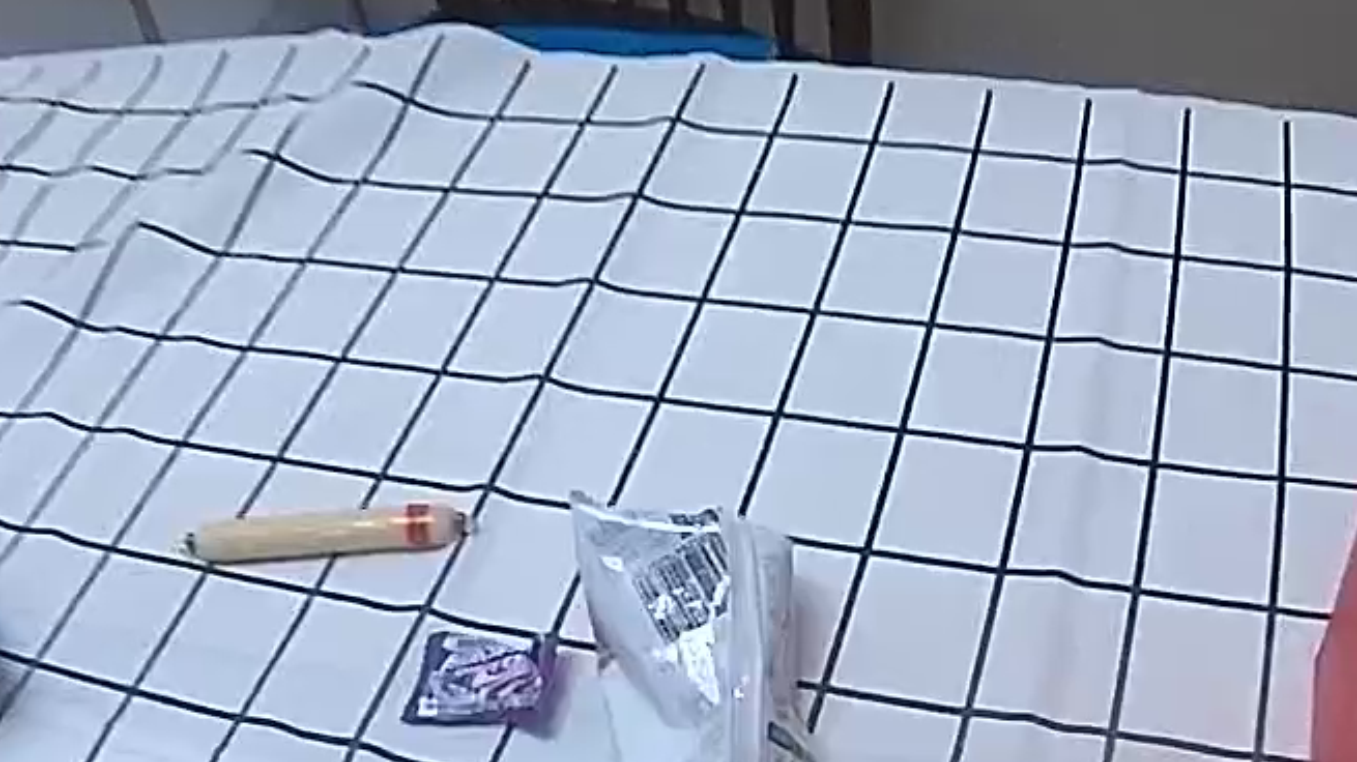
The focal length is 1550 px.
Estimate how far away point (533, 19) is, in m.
1.330
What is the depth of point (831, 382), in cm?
47.8
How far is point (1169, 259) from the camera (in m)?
0.485
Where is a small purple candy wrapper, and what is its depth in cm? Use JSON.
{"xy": [477, 680], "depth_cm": 41.5}
